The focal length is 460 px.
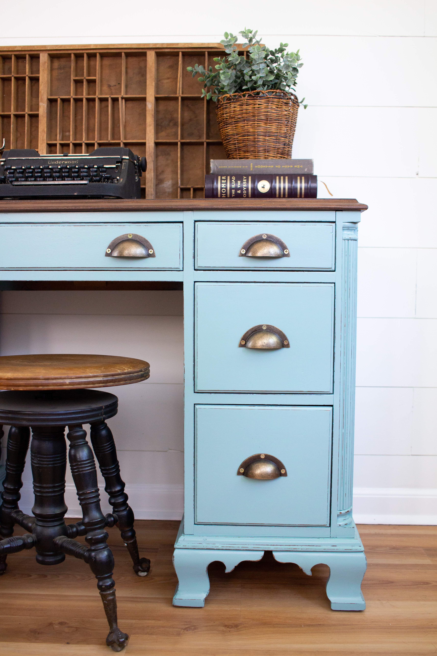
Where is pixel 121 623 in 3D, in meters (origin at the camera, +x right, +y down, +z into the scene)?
(-0.23, 0.71, 1.10)

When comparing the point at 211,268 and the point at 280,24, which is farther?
the point at 280,24

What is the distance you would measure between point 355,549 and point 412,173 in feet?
4.13

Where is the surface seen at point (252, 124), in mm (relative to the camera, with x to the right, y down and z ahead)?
(102, -605, 1360)

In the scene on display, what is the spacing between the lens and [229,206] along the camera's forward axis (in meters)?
1.13

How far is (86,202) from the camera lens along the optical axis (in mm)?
1155

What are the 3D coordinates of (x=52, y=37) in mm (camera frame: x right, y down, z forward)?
(-594, -1037, 1637)

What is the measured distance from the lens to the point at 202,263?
1142mm

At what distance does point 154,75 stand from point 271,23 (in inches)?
17.6

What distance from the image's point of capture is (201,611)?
3.76ft

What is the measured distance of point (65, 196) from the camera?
1.22m

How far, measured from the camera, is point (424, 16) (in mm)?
1607

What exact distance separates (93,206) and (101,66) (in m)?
0.82

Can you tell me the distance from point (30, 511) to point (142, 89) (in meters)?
1.59

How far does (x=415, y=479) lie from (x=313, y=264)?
1.01 meters

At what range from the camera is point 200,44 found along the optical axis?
1595 millimetres

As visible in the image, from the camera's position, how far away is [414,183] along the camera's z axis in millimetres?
1636

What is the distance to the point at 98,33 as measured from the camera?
5.35 feet

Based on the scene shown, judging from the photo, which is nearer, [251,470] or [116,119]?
[251,470]

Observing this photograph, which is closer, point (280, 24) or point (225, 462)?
point (225, 462)

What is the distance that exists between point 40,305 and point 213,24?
118 cm
